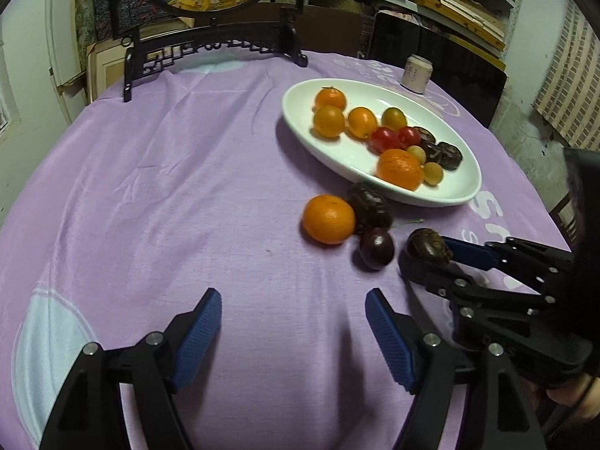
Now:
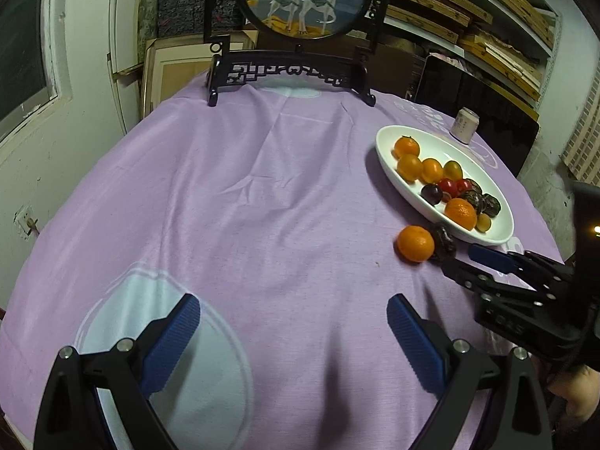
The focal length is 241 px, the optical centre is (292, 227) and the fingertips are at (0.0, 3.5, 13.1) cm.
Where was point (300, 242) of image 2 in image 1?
[173, 236]
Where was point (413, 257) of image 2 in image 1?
[321, 236]
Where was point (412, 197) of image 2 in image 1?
[323, 156]
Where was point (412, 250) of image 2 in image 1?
[320, 227]
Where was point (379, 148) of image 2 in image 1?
[285, 104]
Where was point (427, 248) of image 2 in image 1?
[341, 222]
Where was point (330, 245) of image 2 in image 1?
[209, 235]
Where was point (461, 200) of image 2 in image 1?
[397, 151]
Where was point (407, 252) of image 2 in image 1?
[313, 230]
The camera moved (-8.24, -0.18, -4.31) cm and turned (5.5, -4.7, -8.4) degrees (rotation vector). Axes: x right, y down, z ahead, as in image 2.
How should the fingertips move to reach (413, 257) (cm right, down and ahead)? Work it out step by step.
Match in image 1: (321, 236)
Lens distortion: too large to triangulate
Depth: about 20.2 cm
Right of the camera: about 11.2 cm
Down from the camera: about 2.7 cm
Offset = (right, down, depth) - fingertips = (11.2, 2.7, 20.2) - (0.0, 3.5, 13.1) = (11.2, -0.8, 7.1) cm
Is that point where the fingertips would close? no
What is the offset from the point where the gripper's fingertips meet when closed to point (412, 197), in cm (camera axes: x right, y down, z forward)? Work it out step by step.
Match in image 1: (323, 156)
Lens distortion: too large to triangulate
Depth: about 23.8 cm
Right of the camera: about 13.0 cm
Down from the camera: about -3.3 cm
Offset = (right, down, depth) - fingertips = (13.0, -3.3, 23.8) - (0.0, 3.5, 13.1) = (13.0, -6.8, 10.7) cm
Is that point where the fingertips would close? no
